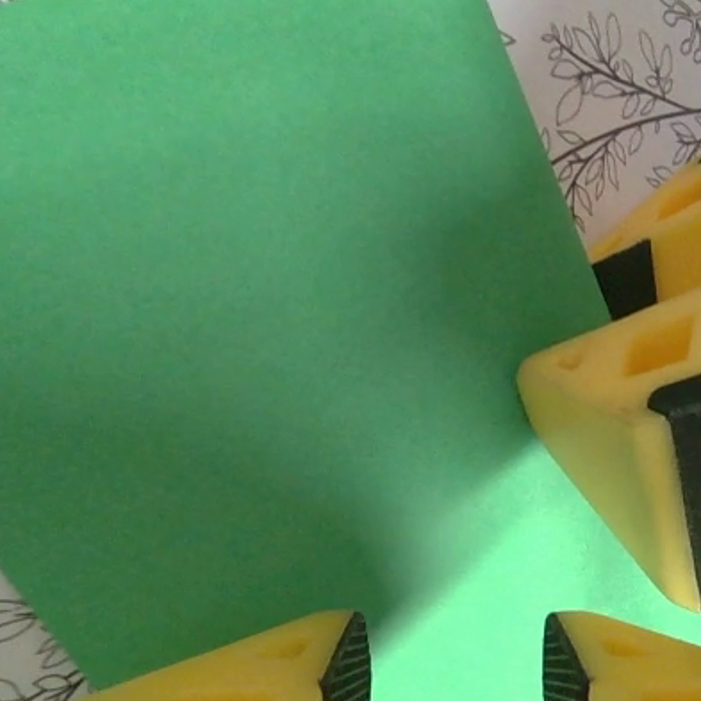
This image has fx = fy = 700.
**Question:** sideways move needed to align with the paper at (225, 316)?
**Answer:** Approximately 32 millimetres to the left.

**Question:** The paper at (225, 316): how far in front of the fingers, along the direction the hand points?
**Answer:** Approximately 20 millimetres.

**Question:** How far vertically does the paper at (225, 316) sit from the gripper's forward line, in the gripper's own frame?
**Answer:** Roughly 39 millimetres up.

